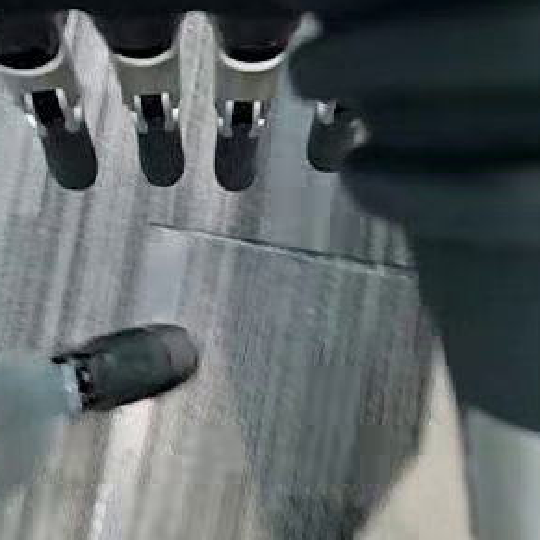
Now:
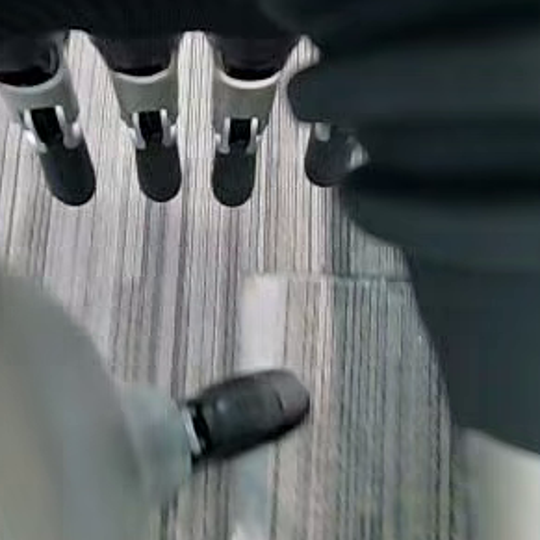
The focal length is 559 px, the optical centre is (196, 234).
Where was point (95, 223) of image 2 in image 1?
out of view
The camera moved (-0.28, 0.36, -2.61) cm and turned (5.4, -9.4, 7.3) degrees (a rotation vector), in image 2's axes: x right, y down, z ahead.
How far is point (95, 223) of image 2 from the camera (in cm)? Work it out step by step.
Same point in image 1: out of view, so can't triangulate
Depth ≈ 58.4 cm
